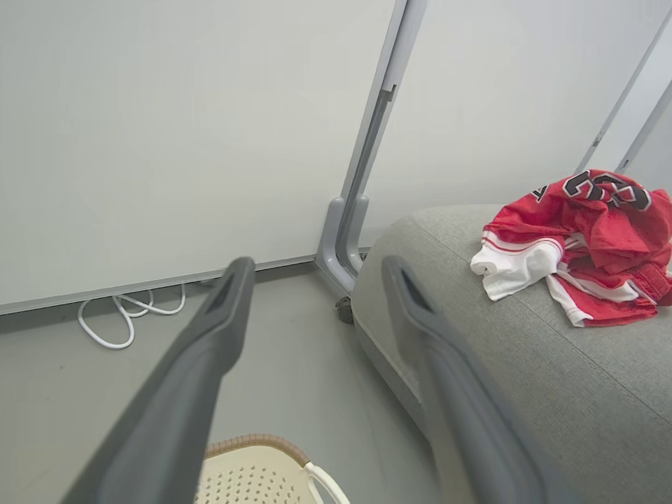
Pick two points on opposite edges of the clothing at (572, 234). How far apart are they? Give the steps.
Real span ≈ 17.4 cm
Edges: (563, 180), (588, 326)
Span in pixels = √((588 - 563)² + (326 - 180)²) = 148 px
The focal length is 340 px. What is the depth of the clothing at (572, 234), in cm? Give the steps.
Distance from the camera = focal length · real span / span in pixels = 340 · 17.4 / 148 = 40.0 cm
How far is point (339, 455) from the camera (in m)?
0.545
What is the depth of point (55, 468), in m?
0.434
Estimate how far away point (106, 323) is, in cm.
65.0
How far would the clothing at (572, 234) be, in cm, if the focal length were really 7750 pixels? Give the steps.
Distance from the camera = focal length · real span / span in pixels = 7750 · 17.4 / 148 = 911.1 cm
